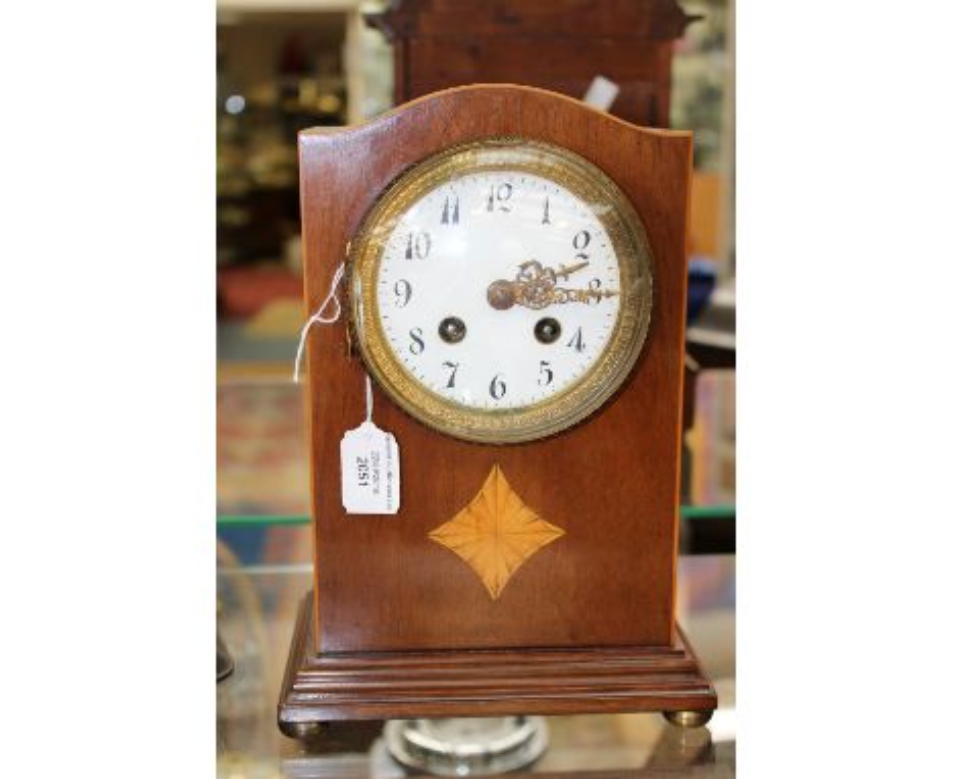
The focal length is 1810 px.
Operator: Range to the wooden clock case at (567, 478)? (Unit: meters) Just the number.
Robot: 0.824
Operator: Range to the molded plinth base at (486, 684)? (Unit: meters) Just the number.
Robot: 0.819
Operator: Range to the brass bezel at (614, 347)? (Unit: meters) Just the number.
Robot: 0.808
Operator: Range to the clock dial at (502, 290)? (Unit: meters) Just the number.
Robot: 0.799
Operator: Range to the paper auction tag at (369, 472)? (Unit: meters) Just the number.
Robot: 0.812
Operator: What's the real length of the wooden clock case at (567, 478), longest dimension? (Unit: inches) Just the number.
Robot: 11.2
